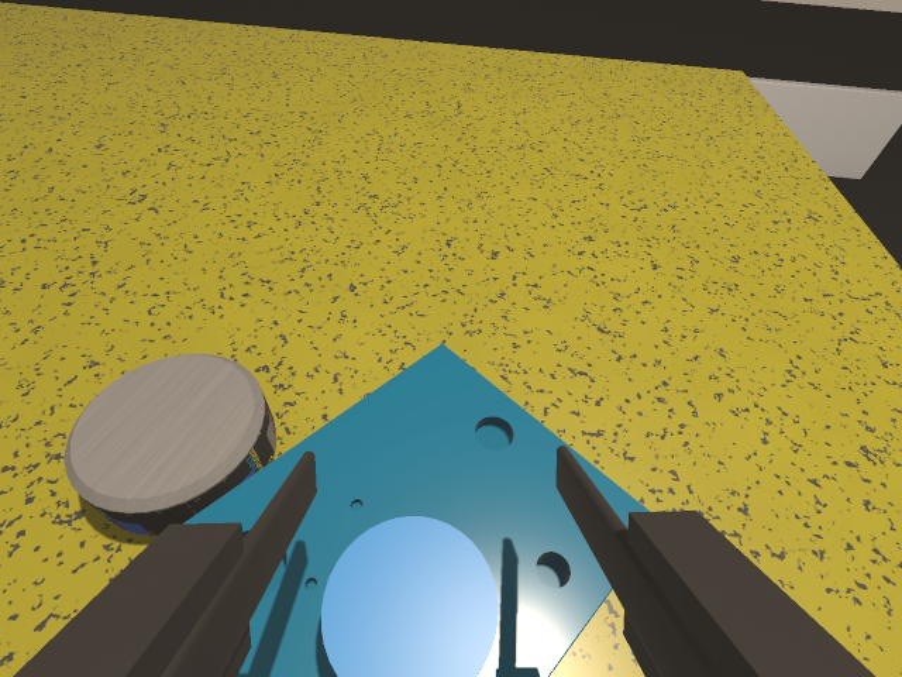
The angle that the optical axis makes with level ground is 48 degrees.
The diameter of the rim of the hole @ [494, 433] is 2 cm.
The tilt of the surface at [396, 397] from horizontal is 0 degrees.
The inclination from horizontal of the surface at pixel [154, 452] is 0 degrees.
